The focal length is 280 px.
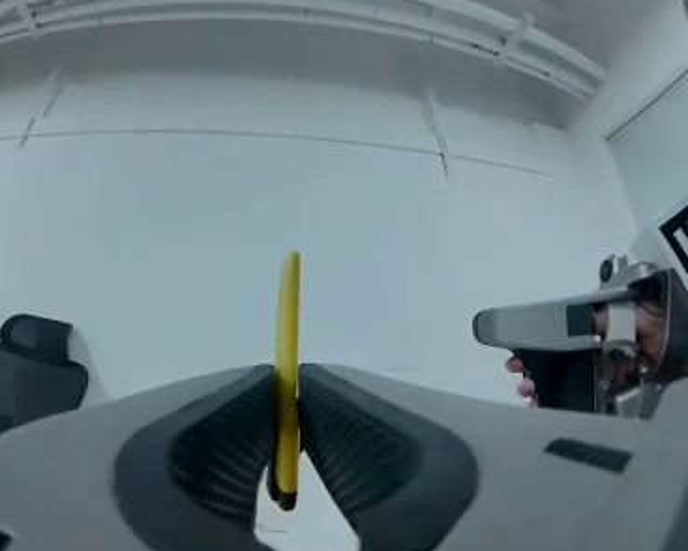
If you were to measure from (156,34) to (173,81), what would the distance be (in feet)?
2.156

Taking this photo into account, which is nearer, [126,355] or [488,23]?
[126,355]

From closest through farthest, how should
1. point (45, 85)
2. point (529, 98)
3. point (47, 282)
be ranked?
point (47, 282) < point (45, 85) < point (529, 98)

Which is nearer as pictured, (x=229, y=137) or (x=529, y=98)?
(x=229, y=137)

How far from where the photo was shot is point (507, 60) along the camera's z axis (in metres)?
1.405

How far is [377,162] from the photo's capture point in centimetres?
141.1

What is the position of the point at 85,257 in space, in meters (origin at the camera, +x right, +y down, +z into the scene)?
(-1.150, -0.041, 0.948)

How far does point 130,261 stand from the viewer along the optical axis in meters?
1.005

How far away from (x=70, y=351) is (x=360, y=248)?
1.365 meters

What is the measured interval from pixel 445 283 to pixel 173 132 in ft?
5.155

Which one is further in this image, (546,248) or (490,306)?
(546,248)

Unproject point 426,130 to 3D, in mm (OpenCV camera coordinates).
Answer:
(517, -839, 1552)

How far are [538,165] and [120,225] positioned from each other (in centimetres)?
251.8

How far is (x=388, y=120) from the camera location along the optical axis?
1503 mm

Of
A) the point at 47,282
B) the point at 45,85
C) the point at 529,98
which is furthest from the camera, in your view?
the point at 529,98

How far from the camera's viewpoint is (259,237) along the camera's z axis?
1175 mm

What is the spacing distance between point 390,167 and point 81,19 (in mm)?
2054

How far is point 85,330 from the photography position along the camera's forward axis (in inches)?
35.22

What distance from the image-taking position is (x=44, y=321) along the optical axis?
0.789 metres

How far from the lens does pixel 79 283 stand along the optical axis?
0.921 m

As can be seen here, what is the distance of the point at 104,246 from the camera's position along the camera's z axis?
0.983 metres

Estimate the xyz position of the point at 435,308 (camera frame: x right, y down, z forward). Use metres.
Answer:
(0.413, 0.151, 1.298)

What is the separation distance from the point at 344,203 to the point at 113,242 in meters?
1.094
